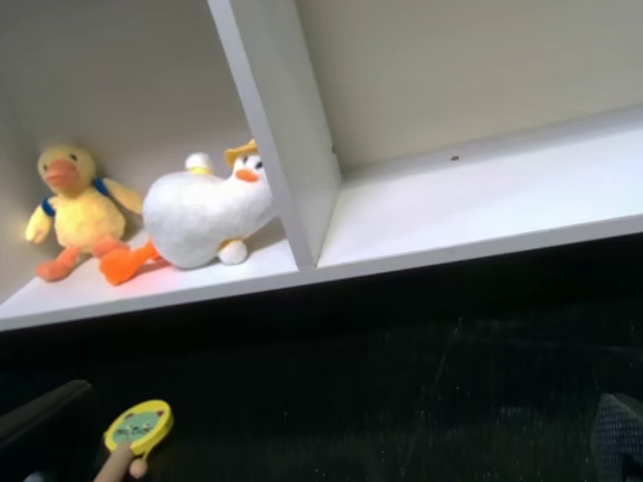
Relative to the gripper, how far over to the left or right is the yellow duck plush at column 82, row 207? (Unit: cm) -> left by 24 centimetres
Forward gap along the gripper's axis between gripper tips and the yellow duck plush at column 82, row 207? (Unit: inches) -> roughly 13 inches
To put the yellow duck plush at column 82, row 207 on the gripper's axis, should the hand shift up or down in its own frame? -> down
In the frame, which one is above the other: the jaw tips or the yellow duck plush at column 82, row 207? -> the yellow duck plush at column 82, row 207
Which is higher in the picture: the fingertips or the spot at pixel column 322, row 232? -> the spot at pixel column 322, row 232
